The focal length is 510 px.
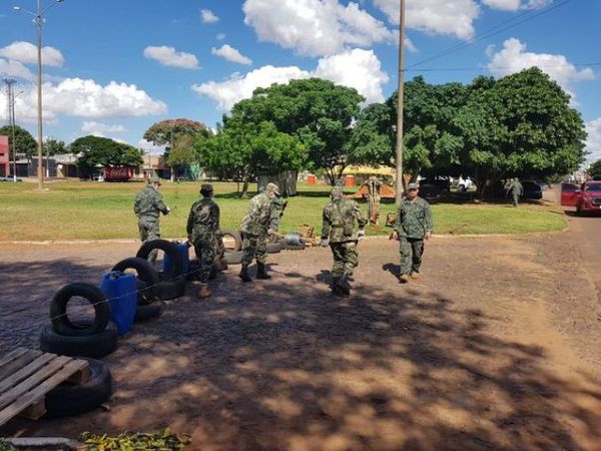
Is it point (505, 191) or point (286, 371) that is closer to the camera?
point (286, 371)

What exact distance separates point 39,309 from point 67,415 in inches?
142

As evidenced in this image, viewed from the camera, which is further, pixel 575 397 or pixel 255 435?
pixel 575 397

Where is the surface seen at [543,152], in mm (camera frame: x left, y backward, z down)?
(-14253, -29906, -4261)

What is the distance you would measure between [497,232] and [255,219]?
1148 centimetres

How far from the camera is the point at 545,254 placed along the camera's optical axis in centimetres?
1331

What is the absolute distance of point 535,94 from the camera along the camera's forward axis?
30.3 metres

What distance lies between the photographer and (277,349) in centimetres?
589

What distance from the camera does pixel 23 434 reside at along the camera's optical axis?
3920 millimetres

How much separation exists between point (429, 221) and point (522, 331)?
3.21 meters

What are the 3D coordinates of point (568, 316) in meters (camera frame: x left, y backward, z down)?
(-3.93, -7.47, 1.33)

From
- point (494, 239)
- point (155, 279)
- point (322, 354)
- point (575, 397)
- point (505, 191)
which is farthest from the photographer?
point (505, 191)

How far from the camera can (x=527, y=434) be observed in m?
4.07

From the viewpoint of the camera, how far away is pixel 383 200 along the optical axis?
33781 millimetres

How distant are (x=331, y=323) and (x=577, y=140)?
104ft

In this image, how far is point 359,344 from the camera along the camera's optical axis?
6.11 metres

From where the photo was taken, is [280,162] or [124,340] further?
[280,162]

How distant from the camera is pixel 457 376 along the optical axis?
17.1ft

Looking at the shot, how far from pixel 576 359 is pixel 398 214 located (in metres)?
4.50

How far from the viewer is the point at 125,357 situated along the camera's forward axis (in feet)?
18.3

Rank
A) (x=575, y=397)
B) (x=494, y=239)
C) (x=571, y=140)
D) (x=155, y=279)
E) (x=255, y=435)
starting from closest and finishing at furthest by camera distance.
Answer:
1. (x=255, y=435)
2. (x=575, y=397)
3. (x=155, y=279)
4. (x=494, y=239)
5. (x=571, y=140)

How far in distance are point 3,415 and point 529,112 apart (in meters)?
31.9

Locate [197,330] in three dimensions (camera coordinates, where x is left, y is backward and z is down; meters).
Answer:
(1.32, -6.54, 1.34)
